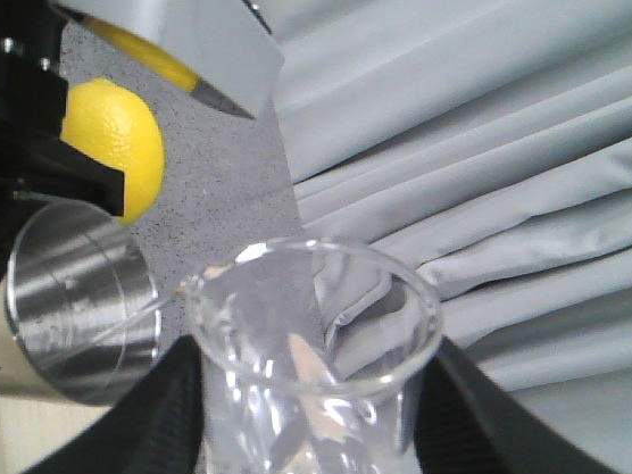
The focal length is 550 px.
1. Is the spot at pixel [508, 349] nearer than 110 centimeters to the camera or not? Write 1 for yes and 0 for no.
1
